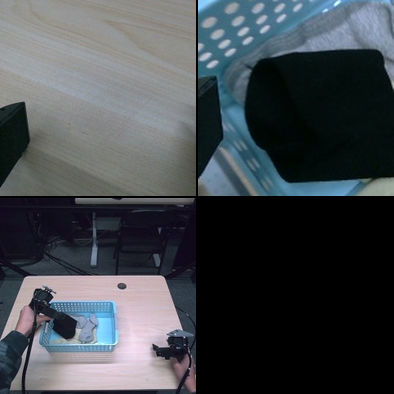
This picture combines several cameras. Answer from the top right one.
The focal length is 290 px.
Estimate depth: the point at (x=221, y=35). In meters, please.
0.186m.
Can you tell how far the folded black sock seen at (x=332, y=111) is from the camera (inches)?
6.8in.
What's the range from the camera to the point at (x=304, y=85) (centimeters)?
17.2cm.
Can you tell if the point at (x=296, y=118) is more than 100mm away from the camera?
Yes.
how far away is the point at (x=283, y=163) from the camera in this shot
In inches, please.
7.7in.
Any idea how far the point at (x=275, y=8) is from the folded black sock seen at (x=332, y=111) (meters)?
0.082m.
